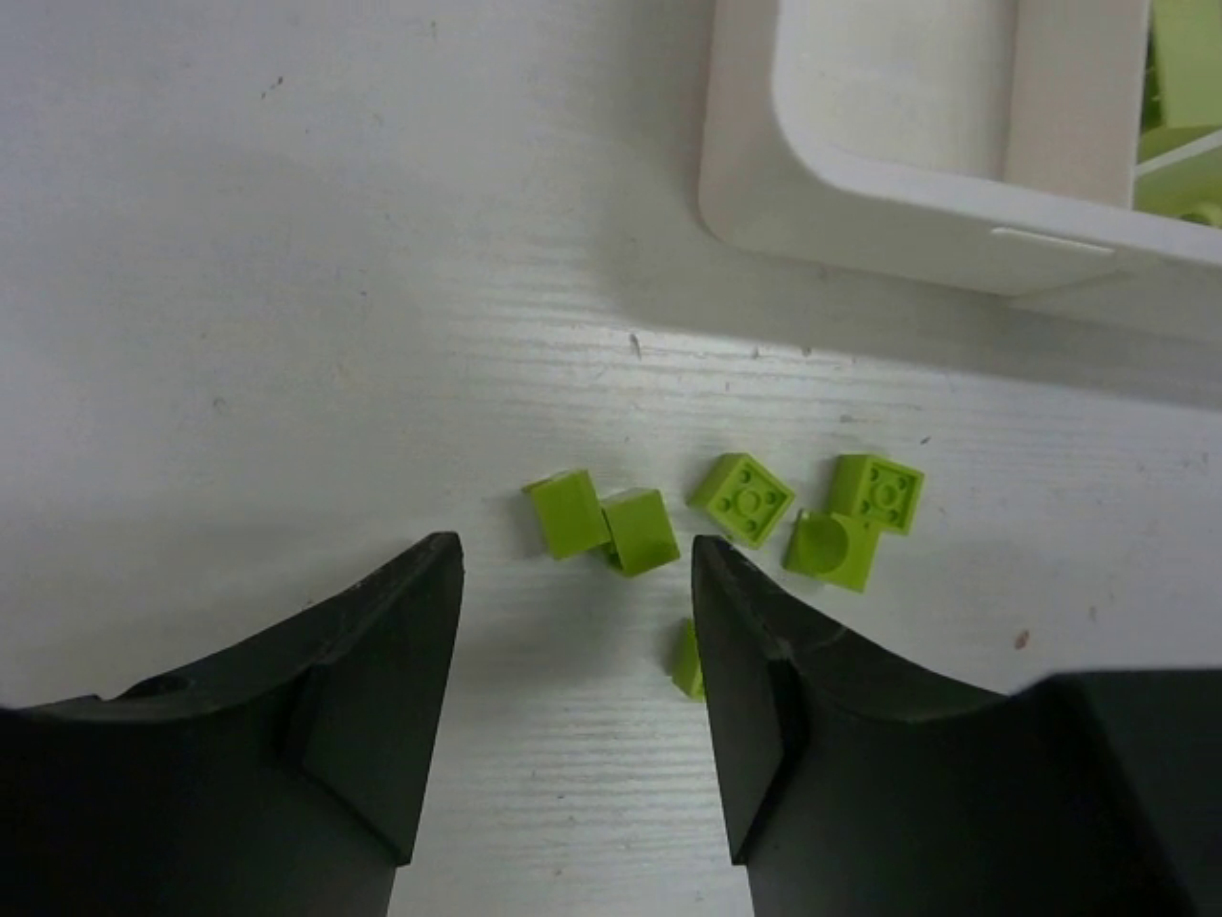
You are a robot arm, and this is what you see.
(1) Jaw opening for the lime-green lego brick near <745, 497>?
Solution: Width-wise, the lime-green lego brick near <745, 497> comes in at 1.9 cm.
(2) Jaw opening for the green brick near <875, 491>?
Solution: Width-wise, the green brick near <875, 491> comes in at 2.0 cm.
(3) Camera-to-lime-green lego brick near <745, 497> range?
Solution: The distance between the lens and the lime-green lego brick near <745, 497> is 16.9 cm.
